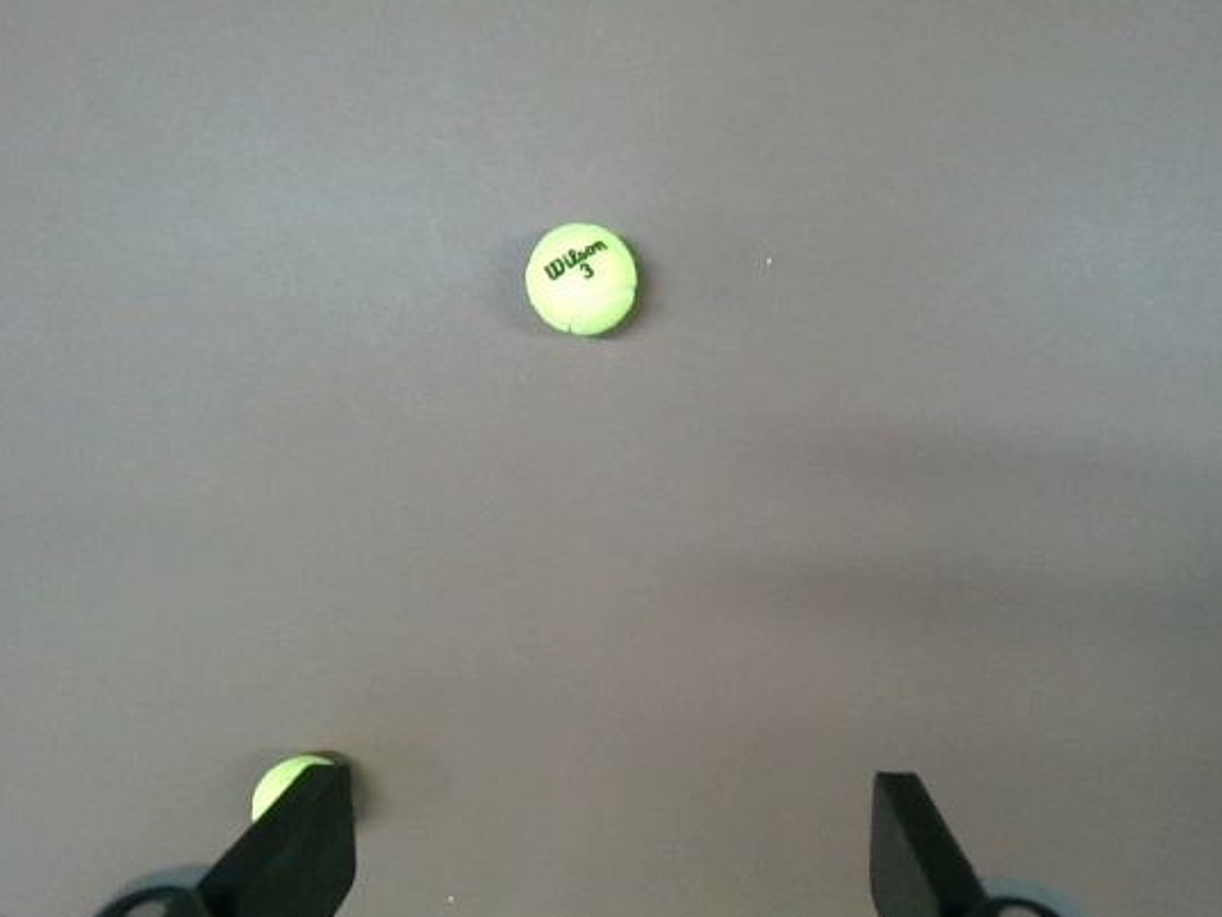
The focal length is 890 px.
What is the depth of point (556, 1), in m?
0.56
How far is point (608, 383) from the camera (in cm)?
60.1
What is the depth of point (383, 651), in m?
0.64
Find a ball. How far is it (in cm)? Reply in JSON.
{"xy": [583, 271], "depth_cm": 53.1}
